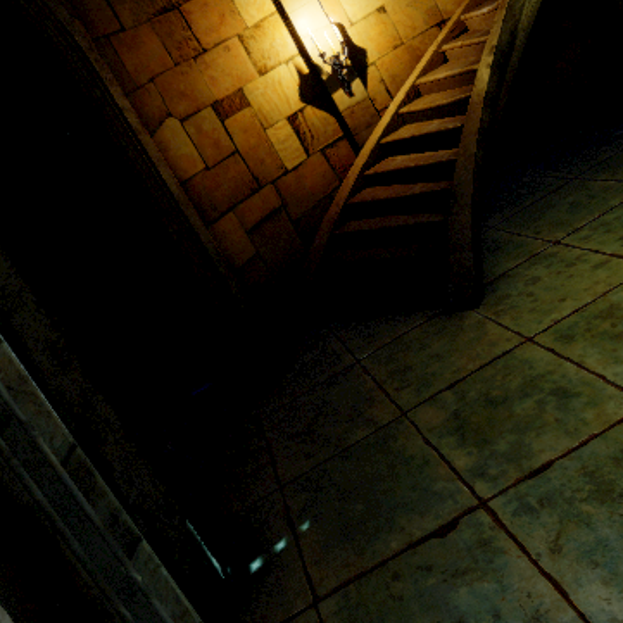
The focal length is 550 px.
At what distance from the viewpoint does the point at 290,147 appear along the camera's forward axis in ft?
24.4

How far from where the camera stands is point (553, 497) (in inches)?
133

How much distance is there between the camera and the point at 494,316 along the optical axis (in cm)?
519

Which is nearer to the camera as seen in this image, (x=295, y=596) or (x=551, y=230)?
(x=295, y=596)

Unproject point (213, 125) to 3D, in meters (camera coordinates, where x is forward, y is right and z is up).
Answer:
(6.70, -1.26, 2.40)

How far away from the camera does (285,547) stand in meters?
3.98

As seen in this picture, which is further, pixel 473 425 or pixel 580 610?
pixel 473 425

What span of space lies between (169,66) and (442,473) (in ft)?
17.6

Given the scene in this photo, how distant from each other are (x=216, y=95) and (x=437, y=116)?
2741 mm

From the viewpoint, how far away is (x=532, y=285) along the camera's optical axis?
5324mm

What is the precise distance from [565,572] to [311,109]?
6131mm

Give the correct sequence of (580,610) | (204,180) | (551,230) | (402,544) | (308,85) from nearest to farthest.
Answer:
(580,610), (402,544), (551,230), (204,180), (308,85)

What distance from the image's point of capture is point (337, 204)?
753 centimetres

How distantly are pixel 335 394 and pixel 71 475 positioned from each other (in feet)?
12.6

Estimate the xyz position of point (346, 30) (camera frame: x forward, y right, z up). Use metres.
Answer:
(7.40, 0.47, 3.94)

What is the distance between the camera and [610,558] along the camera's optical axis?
2.99 m

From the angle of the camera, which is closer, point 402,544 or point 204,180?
point 402,544

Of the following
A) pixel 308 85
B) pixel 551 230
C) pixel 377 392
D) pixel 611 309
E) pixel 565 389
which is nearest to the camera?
pixel 565 389

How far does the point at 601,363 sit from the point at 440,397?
3.56 ft

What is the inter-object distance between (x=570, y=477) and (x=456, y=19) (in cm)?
604

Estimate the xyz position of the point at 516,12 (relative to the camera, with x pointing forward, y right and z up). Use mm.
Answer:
(5186, 1887, 2814)

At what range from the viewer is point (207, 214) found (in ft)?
21.4

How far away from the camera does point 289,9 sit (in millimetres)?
6979
